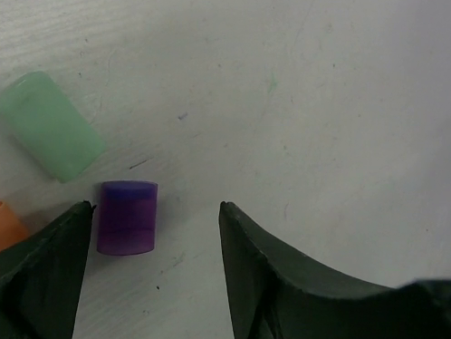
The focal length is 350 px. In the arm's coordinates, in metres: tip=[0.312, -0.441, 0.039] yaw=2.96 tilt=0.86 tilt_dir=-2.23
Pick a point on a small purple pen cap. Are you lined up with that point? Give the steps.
Small purple pen cap: at (127, 216)
Spot straight below the gripper: (149, 202)
Offset right in the picture ≈ -0.010 m
Offset up in the picture ≈ -0.005 m
Picture right, in the arm's axes = (cos(yaw), sin(yaw)) = (cos(2.96), sin(2.96)) = (-0.984, 0.181)
Picture up, in the arm's axes = (-sin(yaw), cos(yaw)) = (-0.181, -0.984)
Move = offset right * picture right + offset up * picture up = -0.010 * (-0.984, 0.181) + (-0.005) * (-0.181, -0.984) = (0.011, 0.003) m
Target = tip + move = (0.312, -0.441) + (0.011, 0.003) = (0.323, -0.438) m
Length of the move = sqrt(0.011^2 + 0.003^2) = 0.011 m
Lined up (within 0.02 m)? 0.011 < 0.02, so yes
